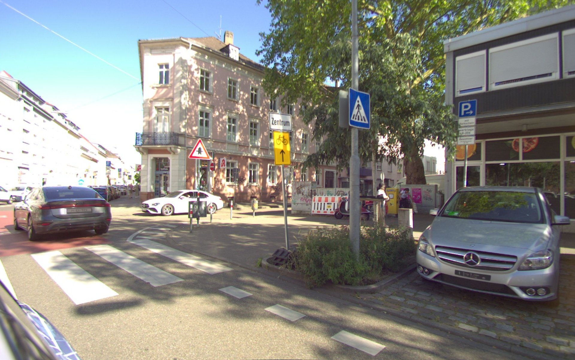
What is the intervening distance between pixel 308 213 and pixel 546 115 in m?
10.3

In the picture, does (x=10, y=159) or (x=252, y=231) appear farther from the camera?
(x=10, y=159)

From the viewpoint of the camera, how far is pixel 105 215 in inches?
326

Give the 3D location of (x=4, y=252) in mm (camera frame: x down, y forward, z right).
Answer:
(1686, 7056, -6568)

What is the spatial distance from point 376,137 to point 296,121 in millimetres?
27143

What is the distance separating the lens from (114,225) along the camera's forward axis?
850 centimetres

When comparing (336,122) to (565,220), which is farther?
(336,122)

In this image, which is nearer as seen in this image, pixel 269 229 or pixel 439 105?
pixel 439 105

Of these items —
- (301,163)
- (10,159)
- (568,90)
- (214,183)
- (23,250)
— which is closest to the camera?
(23,250)

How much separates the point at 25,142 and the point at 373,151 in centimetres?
4871

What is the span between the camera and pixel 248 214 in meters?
20.5

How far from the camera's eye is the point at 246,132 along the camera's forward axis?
27.1 metres

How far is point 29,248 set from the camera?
7512 mm

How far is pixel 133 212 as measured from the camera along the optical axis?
2003 cm

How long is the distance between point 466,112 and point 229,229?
27.9 feet

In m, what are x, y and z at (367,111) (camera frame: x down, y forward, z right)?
(-1.11, 5.02, 1.42)

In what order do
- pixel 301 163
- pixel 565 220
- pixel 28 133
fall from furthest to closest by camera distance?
pixel 28 133 > pixel 301 163 > pixel 565 220

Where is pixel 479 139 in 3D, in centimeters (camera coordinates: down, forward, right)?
(-97, 767, 503)

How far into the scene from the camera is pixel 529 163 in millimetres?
10285

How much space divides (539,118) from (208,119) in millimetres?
21236

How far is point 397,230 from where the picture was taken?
586 cm

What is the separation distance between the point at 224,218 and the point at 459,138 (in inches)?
494

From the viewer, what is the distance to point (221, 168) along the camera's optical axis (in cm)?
2466
